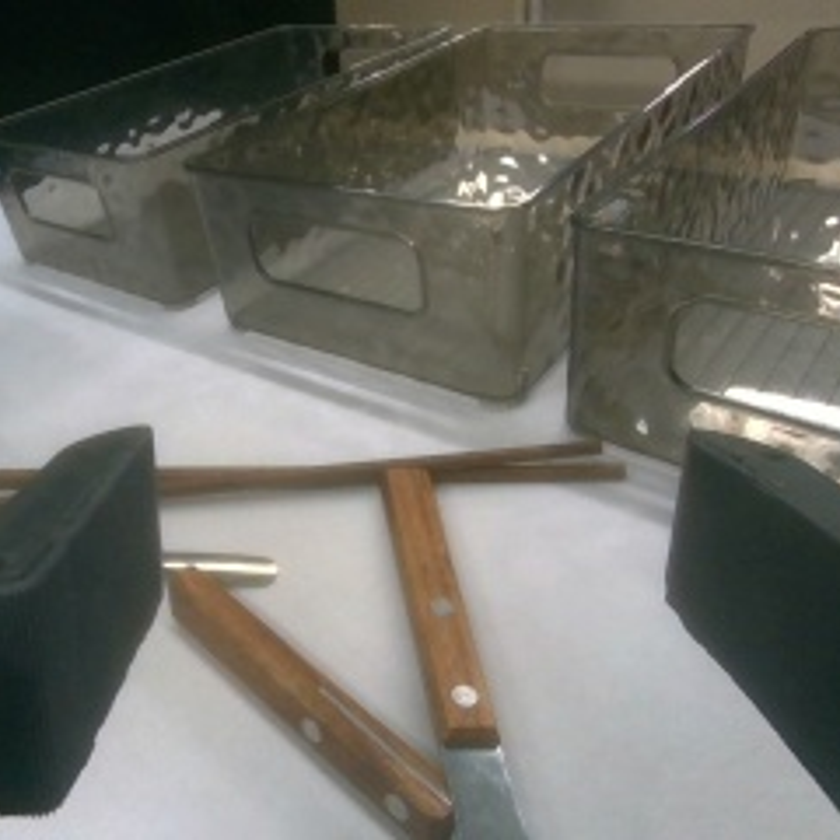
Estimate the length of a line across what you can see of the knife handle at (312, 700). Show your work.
Physical span ≈ 1.6 cm
Opposite edges: (289, 726), (332, 680)
Span in pixels = √((332 - 289)² + (726 - 680)²) = 63 px
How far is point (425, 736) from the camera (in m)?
0.180
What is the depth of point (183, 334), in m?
0.359
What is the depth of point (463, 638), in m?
0.184
